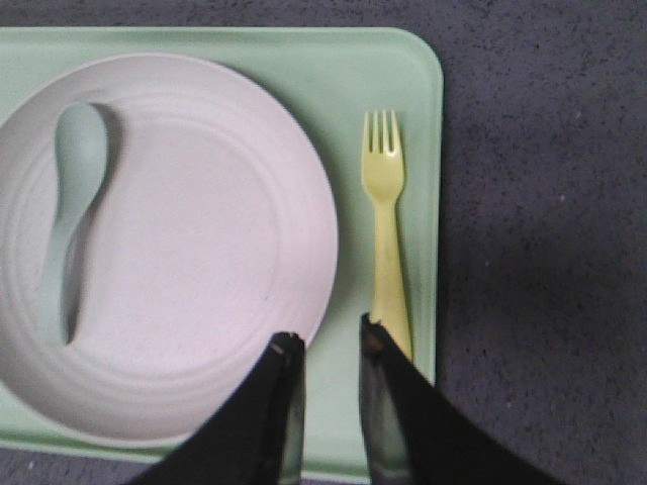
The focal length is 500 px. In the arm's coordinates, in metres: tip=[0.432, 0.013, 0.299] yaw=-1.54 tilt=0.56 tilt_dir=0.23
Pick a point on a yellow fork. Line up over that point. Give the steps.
Yellow fork: pixel (386, 223)
Spot straight below the gripper: (368, 343)
Gap right in the image ≈ 0.013 m
Gap up in the image ≈ 0.068 m
Image right, in the arm's axes = (cos(yaw), sin(yaw)) = (cos(-1.54), sin(-1.54)) = (0.031, -1.000)
Image up, in the arm's axes = (-sin(yaw), cos(yaw)) = (1.000, 0.031)
Move = gap right · image right + gap up · image up = 0.013 · (0.031, -1.000) + 0.068 · (1.000, 0.031) = (0.068, -0.011) m
Target = tip + move = (0.432, 0.013) + (0.068, -0.011) = (0.500, 0.002) m
Length of the move = √(0.068² + (-0.011)²) = 0.069 m
Lined up already (within 0.02 m)? 0.069 ≥ 0.02, so no
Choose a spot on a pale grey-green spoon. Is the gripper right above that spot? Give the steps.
Pale grey-green spoon: pixel (71, 202)
Spot straight below the gripper: (368, 343)
Gap right in the image ≈ -0.176 m
Gap up in the image ≈ 0.086 m
Image right, in the arm's axes = (cos(yaw), sin(yaw)) = (cos(-1.54), sin(-1.54)) = (0.031, -1.000)
Image up, in the arm's axes = (-sin(yaw), cos(yaw)) = (1.000, 0.031)
Move = gap right · image right + gap up · image up = -0.176 · (0.031, -1.000) + 0.086 · (1.000, 0.031) = (0.081, 0.179) m
Target = tip + move = (0.432, 0.013) + (0.081, 0.179) = (0.513, 0.192) m
Length of the move = √(0.081² + 0.179²) = 0.196 m
Lined up (within 0.02 m)? 0.196 ≥ 0.02, so no
